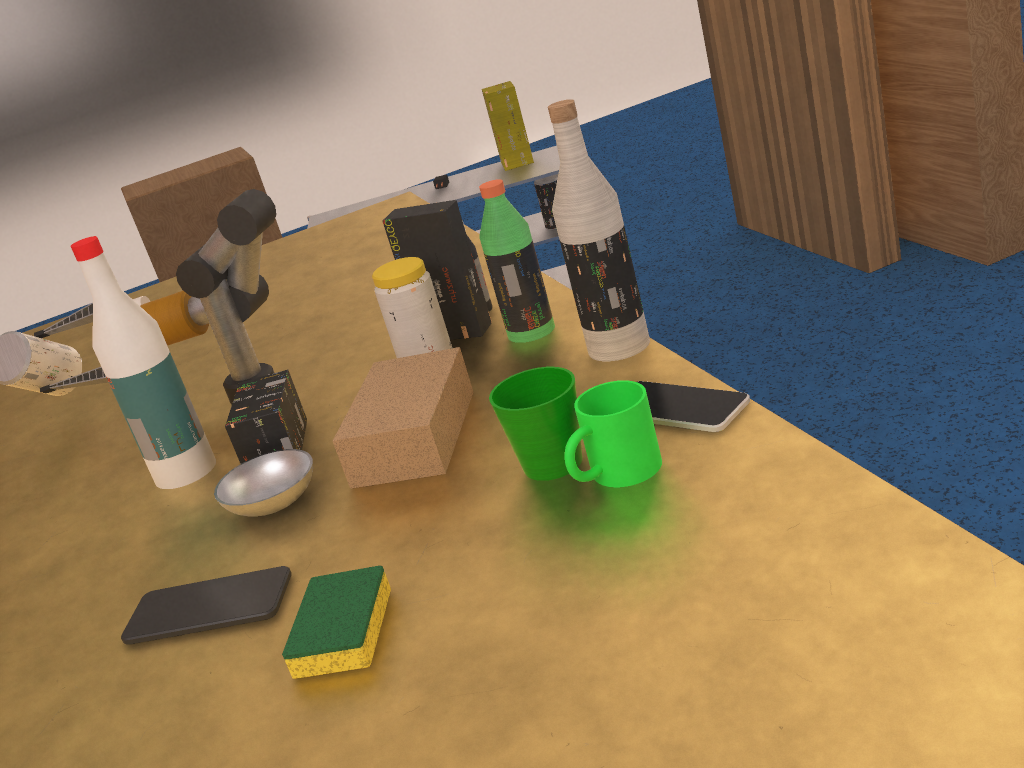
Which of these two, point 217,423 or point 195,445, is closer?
point 195,445

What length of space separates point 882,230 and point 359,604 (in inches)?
114.76

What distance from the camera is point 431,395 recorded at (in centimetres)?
125.8

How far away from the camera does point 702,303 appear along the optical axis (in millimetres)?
3701

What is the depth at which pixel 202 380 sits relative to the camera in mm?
1650

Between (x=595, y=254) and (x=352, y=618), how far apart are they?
0.524 metres

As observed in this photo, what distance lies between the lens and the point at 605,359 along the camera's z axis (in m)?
1.366

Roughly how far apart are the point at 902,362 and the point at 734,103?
1288 mm

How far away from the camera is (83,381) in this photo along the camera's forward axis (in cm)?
156.7

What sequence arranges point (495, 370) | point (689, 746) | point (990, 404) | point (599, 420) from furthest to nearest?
point (990, 404)
point (495, 370)
point (599, 420)
point (689, 746)

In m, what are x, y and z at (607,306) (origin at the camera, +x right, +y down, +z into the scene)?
(0.110, -0.089, 1.331)

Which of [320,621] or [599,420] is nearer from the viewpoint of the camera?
[320,621]

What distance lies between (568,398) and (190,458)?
0.495m

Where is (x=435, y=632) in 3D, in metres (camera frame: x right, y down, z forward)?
(-0.065, 0.212, 0.983)

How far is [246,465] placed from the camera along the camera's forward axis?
129.7cm

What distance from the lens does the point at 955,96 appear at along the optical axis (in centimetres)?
326.0

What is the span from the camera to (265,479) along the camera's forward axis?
129.8cm
